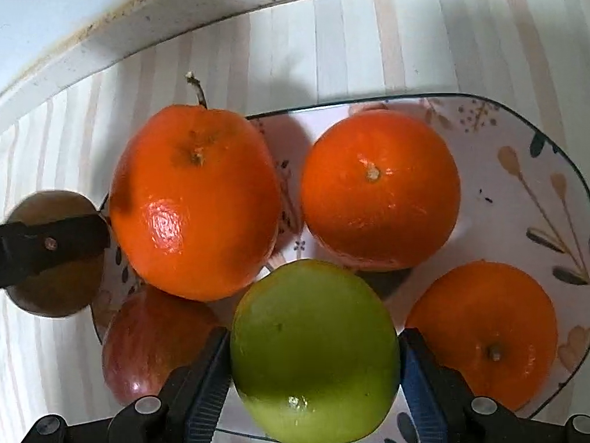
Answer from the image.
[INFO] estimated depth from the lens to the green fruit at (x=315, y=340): 9.2 cm
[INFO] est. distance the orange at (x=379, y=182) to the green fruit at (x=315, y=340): 5.8 cm
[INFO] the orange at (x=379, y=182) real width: 6.0 cm
